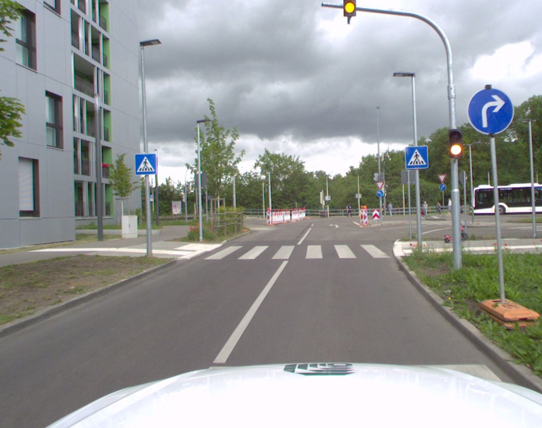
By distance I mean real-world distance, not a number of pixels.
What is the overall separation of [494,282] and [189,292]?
5.24 m

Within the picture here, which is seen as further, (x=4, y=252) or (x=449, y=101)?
(x=4, y=252)

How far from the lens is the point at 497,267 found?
7472 mm

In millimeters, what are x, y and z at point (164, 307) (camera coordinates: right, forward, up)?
(-1632, 6862, -1440)

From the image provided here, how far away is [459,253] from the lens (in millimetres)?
8590

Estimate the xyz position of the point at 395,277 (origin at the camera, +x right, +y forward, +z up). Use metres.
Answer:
(2.66, 8.68, -1.33)

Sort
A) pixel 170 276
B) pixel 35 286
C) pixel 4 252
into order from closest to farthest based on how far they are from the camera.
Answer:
pixel 35 286, pixel 170 276, pixel 4 252

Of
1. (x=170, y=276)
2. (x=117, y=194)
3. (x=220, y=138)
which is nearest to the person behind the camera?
(x=170, y=276)

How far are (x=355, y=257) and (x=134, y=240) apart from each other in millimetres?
10642

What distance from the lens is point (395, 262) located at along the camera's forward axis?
10890 millimetres

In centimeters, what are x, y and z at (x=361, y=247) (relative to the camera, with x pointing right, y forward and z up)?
(331, 1482, -118)

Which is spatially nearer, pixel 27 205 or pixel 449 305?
pixel 449 305

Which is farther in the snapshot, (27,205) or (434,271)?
(27,205)

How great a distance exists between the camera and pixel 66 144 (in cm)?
1889

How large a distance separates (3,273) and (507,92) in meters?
9.84

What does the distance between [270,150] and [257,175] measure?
17.4 feet

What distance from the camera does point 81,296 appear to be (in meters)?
7.24

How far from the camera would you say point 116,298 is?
7593mm

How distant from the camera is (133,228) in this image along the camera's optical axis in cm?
2045

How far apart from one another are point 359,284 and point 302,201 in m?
58.8

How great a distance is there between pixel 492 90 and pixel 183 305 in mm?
5405

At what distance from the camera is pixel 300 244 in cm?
1641

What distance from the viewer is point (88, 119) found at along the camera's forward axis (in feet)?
112
